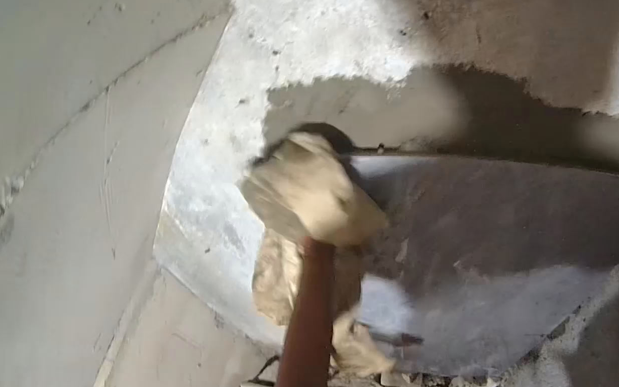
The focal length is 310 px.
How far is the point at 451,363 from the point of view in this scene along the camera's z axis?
1258 millimetres

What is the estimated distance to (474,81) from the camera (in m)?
0.282

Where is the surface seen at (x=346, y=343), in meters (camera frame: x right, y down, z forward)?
(0.097, 0.416, 0.783)

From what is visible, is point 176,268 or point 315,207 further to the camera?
point 176,268

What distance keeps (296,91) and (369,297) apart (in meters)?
0.514

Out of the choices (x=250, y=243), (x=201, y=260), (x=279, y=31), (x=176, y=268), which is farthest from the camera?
(x=176, y=268)

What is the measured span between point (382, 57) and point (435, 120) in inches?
3.86

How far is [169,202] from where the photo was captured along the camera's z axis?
0.656m

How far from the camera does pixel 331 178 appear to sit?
1.122 ft

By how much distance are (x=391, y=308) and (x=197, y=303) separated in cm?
82.2

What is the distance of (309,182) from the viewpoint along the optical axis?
33.9cm

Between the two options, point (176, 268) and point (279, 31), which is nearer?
point (279, 31)

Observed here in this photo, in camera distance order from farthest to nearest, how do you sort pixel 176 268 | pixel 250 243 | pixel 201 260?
pixel 176 268, pixel 201 260, pixel 250 243

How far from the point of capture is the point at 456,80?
0.290 m

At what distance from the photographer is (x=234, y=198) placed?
567 millimetres

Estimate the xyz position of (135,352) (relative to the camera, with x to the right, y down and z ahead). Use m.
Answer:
(-0.633, 0.515, 0.852)

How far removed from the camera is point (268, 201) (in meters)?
0.386

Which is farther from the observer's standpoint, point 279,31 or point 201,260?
point 201,260

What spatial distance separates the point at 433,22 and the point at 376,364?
871 mm

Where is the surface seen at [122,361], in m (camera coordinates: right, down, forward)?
(-0.661, 0.526, 0.797)

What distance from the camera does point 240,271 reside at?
0.825 m

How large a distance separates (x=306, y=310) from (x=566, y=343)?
2.407 feet

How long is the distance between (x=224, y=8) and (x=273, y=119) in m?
0.170
